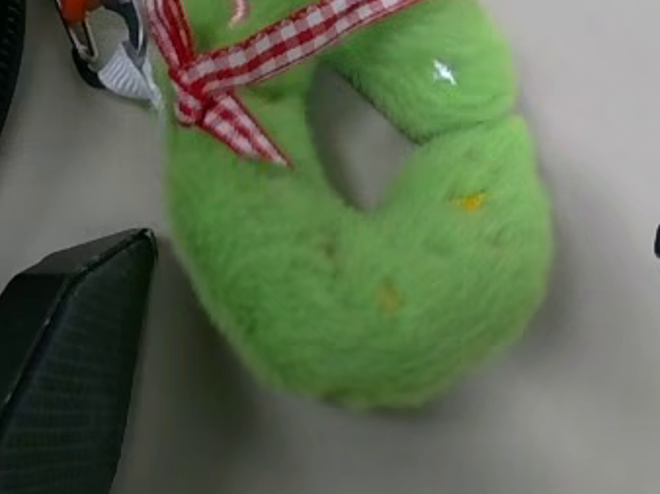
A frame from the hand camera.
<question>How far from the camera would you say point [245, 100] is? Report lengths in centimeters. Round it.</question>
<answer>11cm</answer>
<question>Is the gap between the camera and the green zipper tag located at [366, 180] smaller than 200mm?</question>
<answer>yes</answer>
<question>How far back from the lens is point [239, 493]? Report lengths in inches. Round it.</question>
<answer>4in</answer>
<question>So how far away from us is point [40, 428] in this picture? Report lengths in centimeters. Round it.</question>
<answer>7cm</answer>
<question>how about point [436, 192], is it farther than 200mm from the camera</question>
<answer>no</answer>
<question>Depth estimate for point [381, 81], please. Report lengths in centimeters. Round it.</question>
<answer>12cm</answer>
